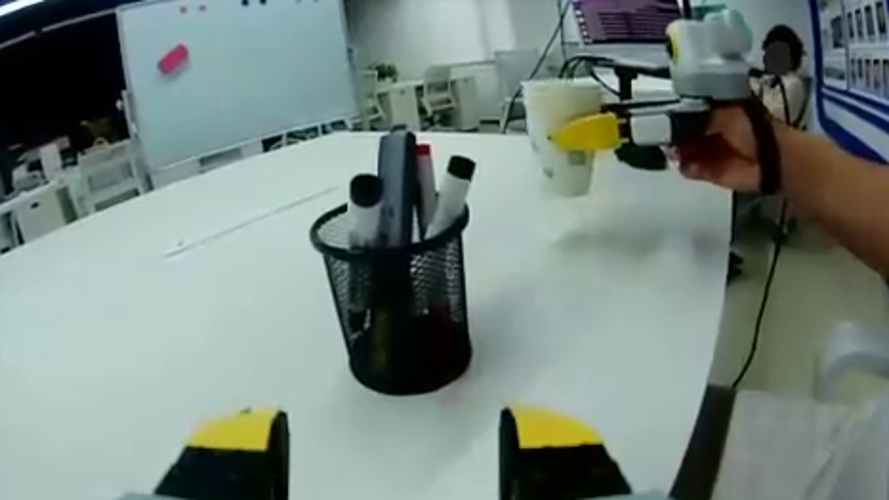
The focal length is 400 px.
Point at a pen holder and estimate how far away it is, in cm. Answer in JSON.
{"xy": [401, 296], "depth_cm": 19.6}
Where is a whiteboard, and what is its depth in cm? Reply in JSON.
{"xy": [266, 69], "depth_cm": 135.7}
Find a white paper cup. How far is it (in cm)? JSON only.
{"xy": [558, 102], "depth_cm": 29.7}
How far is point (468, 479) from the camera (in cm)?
15.9
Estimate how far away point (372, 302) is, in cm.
19.8
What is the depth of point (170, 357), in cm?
27.9
